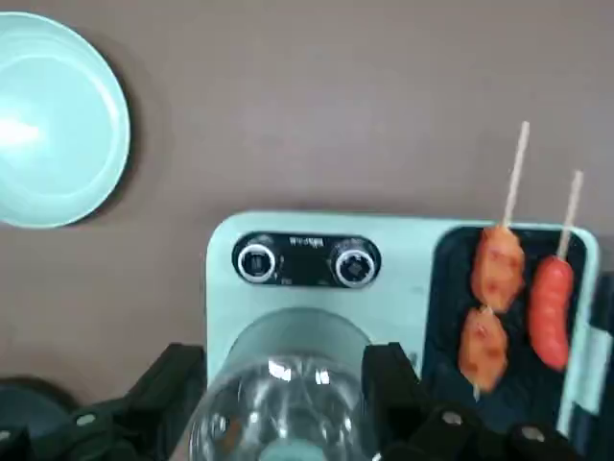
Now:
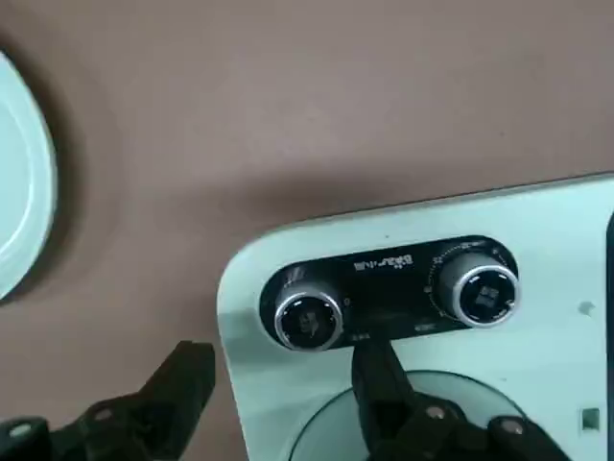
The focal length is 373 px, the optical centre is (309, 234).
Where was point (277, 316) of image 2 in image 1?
[240, 256]
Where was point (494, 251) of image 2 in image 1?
[369, 246]
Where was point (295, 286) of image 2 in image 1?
[254, 243]
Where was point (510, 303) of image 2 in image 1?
[367, 275]
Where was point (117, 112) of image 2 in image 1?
[172, 122]
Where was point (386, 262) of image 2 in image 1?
[308, 241]
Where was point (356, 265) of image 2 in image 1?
[290, 239]
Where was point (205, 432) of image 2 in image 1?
[182, 336]
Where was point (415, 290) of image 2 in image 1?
[322, 260]
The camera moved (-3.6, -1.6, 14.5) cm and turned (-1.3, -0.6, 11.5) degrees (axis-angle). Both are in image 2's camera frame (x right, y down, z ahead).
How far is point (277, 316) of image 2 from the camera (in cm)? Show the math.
Same point in image 1: (240, 256)
Lens distortion: small
Without the rotation = (240, 256) rotated by (1.3, 0.6, -11.5) degrees = (249, 260)
Shift in y = 260 - 316 = -56 px
Pixels from centre = 260 - 234 = 26 px
Depth = (focal length × move down - pixels from centre × move ahead) / shift = (373 × (-1.6) - 26 × 14.5) / (-56) = (-596.8 - 377) / (-56) = -973.8 / (-56) = 17.4 cm
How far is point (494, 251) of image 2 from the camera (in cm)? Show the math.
Same point in image 1: (369, 246)
Lens distortion: small
Without the rotation = (369, 246) rotated by (1.3, 0.6, -11.5) degrees = (373, 225)
Shift in x = 373 - 494 = -121 px
Pixels from centre = 373 - 309 = 64 px
Depth = (focal length × move right - pixels from centre × move ahead) / shift = (373 × (-3.6) - 64 × 14.5) / (-121) = (-1342.8 - 928) / (-121) = -2270.8 / (-121) = 18.8 cm
